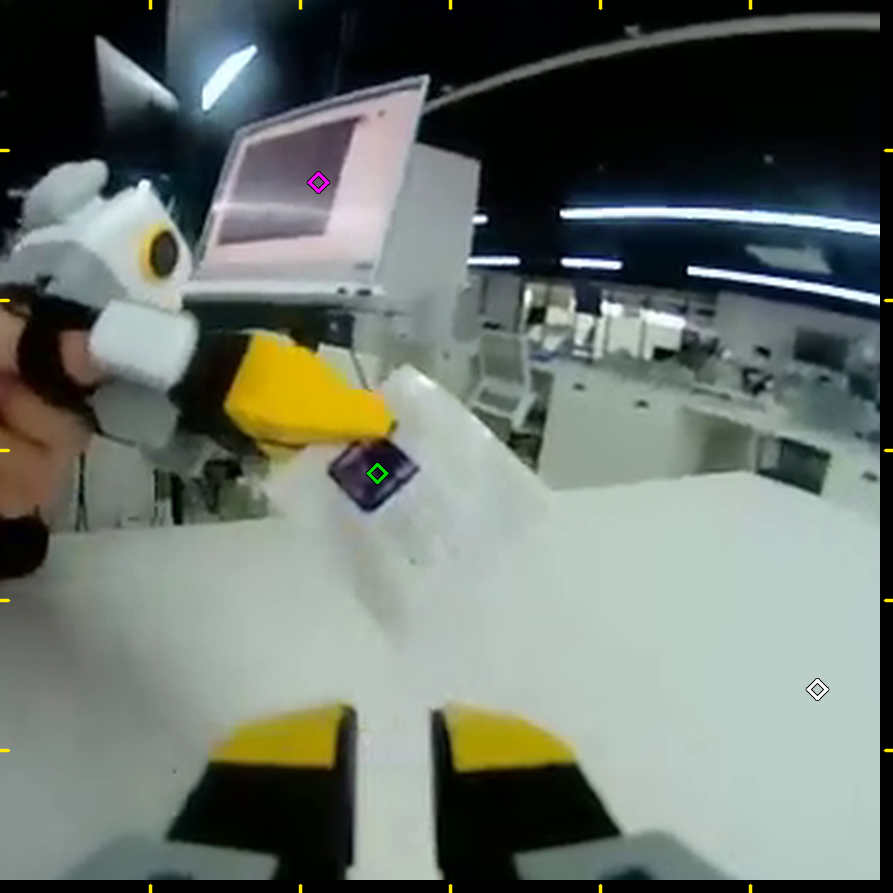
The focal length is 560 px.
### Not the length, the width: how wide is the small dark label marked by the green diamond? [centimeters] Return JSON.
{"value_cm": 2.0}

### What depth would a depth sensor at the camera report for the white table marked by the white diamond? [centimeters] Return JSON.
{"value_cm": 24.6}

